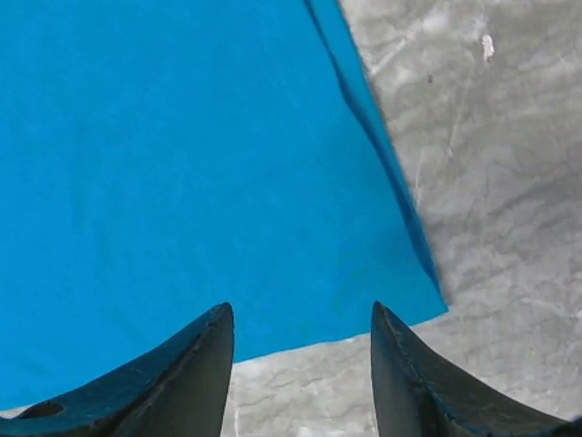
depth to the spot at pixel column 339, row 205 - 0.205 metres.
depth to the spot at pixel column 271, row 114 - 0.202 metres.
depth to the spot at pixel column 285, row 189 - 0.209 metres.
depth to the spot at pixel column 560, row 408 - 0.205 metres.
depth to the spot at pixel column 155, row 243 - 0.232 metres.
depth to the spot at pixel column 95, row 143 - 0.225 metres.
